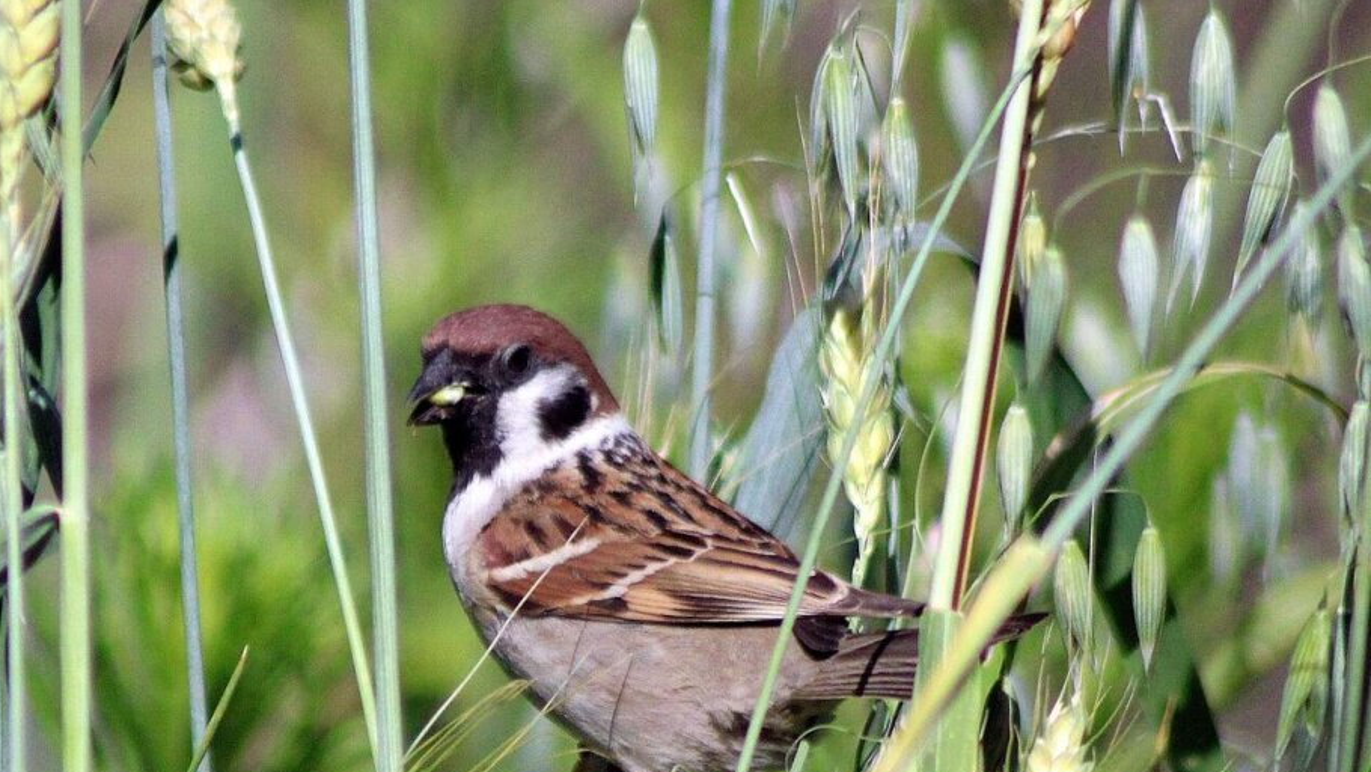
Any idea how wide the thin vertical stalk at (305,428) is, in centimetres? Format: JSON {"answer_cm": 0.3}
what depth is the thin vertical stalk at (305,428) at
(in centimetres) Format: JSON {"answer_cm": 42.8}
